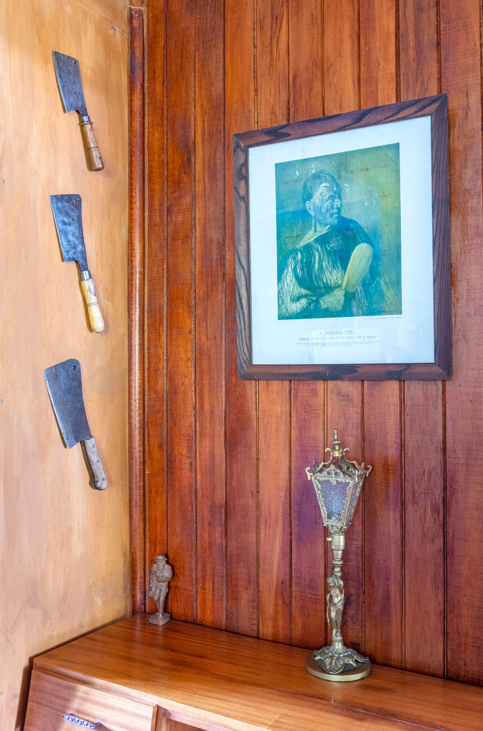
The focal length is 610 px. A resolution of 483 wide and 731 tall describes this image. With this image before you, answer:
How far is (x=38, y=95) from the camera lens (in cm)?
141

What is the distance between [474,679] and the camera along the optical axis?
1.24 m

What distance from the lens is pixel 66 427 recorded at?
4.79ft

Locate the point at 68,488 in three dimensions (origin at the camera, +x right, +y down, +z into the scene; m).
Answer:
(-0.42, 0.30, 1.48)

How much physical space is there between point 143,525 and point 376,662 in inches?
27.3

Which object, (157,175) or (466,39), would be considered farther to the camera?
(157,175)

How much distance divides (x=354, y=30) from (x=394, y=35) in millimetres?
99

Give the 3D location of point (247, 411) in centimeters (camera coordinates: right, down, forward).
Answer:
(2, 11, 152)

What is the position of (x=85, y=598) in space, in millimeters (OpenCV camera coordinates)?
(-386, 577, 1514)

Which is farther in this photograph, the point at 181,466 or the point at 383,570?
the point at 181,466

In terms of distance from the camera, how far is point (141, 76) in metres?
1.70

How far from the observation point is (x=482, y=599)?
1.23m

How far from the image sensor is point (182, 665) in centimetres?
132

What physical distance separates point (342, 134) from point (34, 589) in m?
1.24

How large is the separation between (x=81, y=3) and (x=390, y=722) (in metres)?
1.74

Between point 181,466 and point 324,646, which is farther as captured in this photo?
point 181,466

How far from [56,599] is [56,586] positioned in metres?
0.03

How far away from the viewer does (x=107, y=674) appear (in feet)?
4.19

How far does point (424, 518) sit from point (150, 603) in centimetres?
80

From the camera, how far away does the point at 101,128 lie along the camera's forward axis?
160 centimetres

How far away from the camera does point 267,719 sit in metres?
1.09
